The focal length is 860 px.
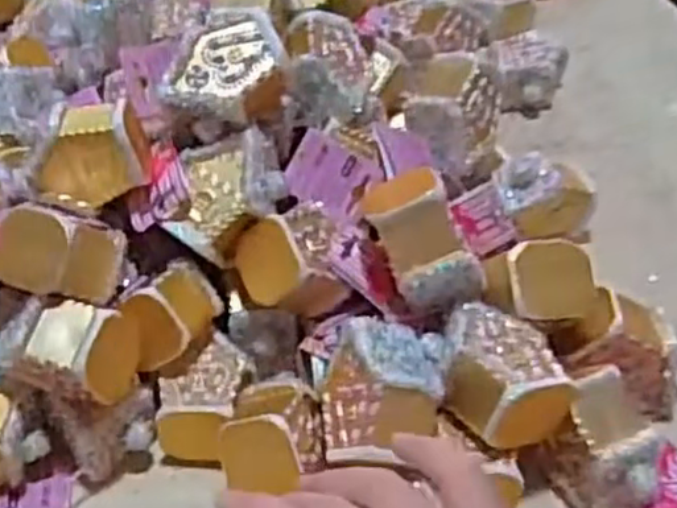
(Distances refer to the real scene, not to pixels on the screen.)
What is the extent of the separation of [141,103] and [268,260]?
0.141 metres

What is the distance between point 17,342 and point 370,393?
0.653 feet

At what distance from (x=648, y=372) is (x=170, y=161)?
1.070 feet

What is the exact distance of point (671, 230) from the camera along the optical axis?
732mm

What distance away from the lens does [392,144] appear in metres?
0.617

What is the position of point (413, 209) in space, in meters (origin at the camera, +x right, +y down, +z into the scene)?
(0.040, -0.025, 0.510)

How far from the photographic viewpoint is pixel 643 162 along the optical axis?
812 millimetres

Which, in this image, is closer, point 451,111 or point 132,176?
point 132,176

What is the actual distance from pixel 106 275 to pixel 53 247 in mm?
42

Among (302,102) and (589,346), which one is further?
(302,102)

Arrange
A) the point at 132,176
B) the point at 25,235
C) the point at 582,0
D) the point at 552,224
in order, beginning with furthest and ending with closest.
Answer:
the point at 582,0, the point at 552,224, the point at 132,176, the point at 25,235

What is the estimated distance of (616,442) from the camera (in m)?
0.508

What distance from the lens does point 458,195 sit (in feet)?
2.098

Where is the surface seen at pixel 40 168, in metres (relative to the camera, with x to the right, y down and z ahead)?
(-0.183, -0.053, 0.506)

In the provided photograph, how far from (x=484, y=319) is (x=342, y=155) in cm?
14.2

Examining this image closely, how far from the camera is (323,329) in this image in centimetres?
55.4

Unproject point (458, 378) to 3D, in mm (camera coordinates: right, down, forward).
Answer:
(64, 70, 502)

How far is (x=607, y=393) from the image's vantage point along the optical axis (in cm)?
52.8

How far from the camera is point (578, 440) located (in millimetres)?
513

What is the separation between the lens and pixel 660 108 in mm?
870

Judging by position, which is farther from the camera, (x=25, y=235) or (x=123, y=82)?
(x=123, y=82)

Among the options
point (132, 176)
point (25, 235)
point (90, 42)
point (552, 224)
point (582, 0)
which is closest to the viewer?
point (25, 235)

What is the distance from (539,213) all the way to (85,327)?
14.40 inches
